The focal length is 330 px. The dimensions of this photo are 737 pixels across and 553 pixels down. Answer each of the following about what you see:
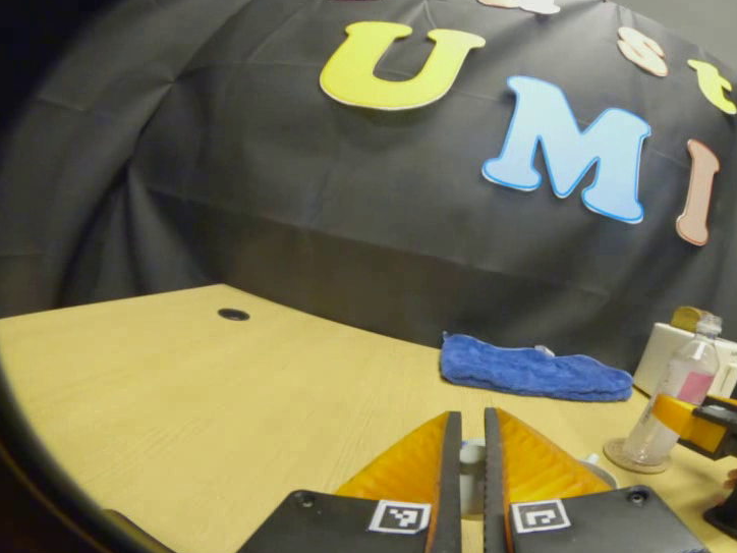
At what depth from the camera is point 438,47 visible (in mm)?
618

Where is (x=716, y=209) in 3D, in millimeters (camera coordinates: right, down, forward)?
(872, -213, 459)

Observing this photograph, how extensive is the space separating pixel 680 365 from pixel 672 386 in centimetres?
2.6

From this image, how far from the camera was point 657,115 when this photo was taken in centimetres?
50.4

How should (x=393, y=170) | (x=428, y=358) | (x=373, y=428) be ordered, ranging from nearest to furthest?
(x=373, y=428) < (x=428, y=358) < (x=393, y=170)

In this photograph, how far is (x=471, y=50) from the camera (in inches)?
24.18

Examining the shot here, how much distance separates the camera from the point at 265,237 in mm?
698

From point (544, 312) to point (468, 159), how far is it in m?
0.392

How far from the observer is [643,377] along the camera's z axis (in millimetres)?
455

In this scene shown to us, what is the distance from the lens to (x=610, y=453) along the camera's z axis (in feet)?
0.770

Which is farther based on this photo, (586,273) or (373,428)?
(586,273)

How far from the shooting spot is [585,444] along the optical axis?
270mm

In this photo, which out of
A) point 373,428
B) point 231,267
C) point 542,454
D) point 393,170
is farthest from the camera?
point 231,267

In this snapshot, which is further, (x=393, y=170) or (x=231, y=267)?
(x=231, y=267)

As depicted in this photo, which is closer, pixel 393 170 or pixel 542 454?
pixel 542 454

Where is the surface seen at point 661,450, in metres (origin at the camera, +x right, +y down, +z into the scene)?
(0.276, 0.213, 0.183)

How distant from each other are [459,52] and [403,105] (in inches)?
9.63

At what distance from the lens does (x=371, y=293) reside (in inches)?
25.81

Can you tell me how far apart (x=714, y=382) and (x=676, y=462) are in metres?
0.230

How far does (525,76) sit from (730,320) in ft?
3.069

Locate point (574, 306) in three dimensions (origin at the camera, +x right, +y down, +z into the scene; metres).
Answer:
(0.416, 0.071, 0.566)

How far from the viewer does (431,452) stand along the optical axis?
100mm

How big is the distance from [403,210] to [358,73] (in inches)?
16.00
